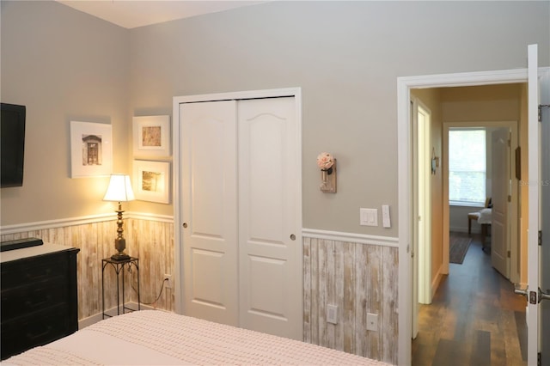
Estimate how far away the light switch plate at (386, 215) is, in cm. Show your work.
Opposite edges: (385, 204), (387, 228)
True span ~ 16.4 cm
Span in pixels = sqrt((387 - 385)**2 + (228 - 204)**2) = 24 px
Focal length ~ 430 px
Distance = focal length * true span / span in pixels = 430 * 16.4 / 24 = 293.8 cm
